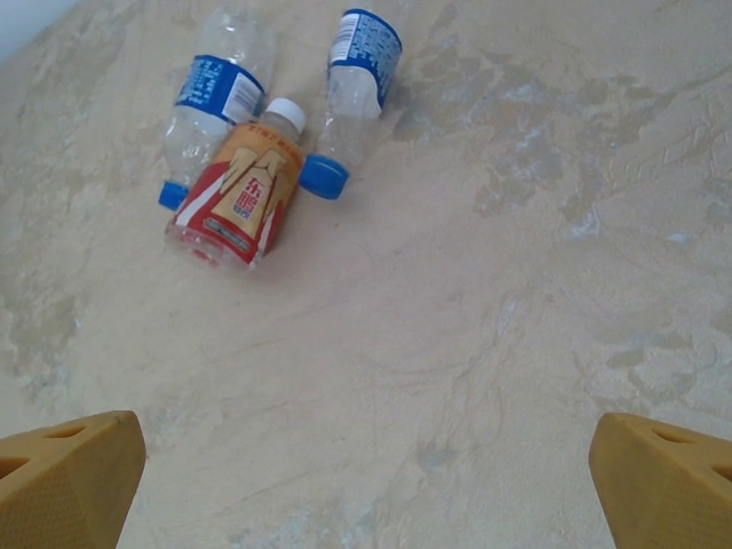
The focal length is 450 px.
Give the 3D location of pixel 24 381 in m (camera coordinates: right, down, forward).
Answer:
(-0.287, 0.093, 0.378)

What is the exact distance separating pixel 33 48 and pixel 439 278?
540mm

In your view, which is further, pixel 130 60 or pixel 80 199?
pixel 130 60

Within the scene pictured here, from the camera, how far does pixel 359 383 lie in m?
0.285

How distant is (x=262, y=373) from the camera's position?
1.013 ft

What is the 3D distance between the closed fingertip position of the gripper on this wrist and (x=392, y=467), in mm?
191

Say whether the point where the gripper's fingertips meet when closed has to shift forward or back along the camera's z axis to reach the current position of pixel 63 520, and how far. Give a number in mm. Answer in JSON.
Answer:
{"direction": "back", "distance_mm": 22}

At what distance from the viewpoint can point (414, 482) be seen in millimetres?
259

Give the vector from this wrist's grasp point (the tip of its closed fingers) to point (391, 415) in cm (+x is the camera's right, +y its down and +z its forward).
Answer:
(1.7, 5.4, 18.0)

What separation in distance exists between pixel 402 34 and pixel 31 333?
1.312 ft

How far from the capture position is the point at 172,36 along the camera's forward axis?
0.433 meters

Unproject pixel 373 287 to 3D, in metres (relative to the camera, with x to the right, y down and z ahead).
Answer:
(0.007, 0.011, 0.299)

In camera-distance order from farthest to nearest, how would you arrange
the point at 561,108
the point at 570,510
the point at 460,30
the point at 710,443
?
the point at 460,30 → the point at 561,108 → the point at 570,510 → the point at 710,443

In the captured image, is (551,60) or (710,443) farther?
(551,60)

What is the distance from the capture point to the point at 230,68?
322mm

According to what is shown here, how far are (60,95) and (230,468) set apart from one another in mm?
424

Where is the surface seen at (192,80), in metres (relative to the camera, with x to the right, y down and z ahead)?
(-0.123, -0.138, 0.323)

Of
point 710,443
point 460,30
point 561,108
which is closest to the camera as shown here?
point 710,443

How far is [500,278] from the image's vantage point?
27.3 cm

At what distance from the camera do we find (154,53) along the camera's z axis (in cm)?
43.4

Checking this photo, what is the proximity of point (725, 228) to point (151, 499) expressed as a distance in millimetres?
395

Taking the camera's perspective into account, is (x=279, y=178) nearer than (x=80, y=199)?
Yes

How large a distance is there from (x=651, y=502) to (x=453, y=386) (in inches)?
7.62

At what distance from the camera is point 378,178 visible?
1.044 feet

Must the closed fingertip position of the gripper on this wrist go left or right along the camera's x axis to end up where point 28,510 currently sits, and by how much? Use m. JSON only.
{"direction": "left", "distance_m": 0.049}

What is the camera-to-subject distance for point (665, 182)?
0.257 m
